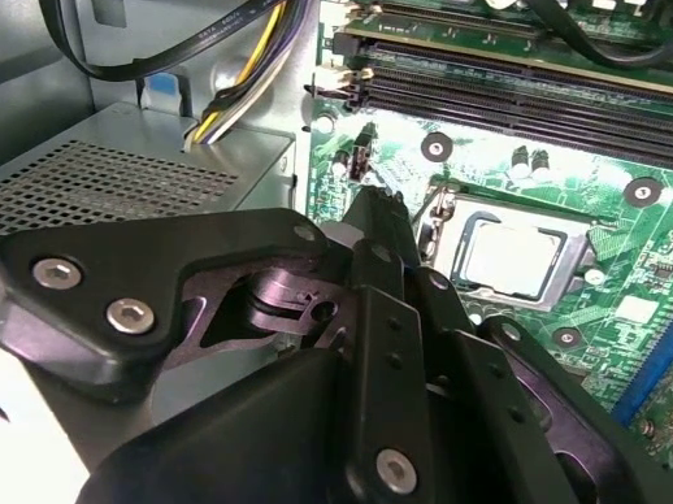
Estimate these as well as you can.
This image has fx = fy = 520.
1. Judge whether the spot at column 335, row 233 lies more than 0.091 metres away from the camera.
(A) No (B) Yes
B
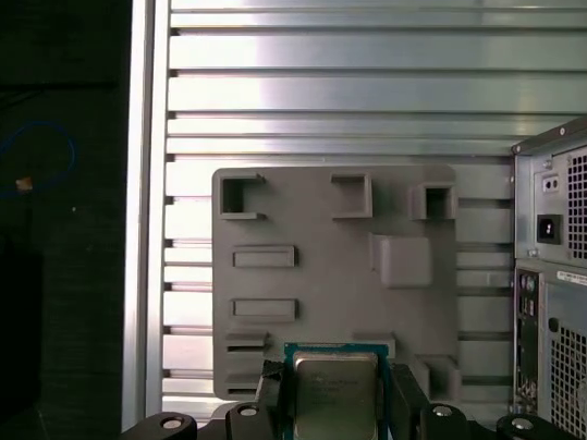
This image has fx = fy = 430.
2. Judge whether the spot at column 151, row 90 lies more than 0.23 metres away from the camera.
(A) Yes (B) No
A
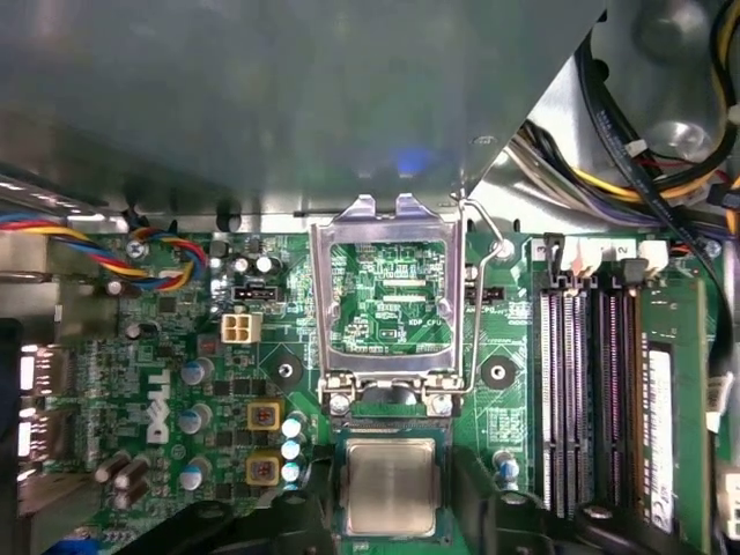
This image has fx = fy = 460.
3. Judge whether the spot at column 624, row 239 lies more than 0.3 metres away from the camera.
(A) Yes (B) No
B
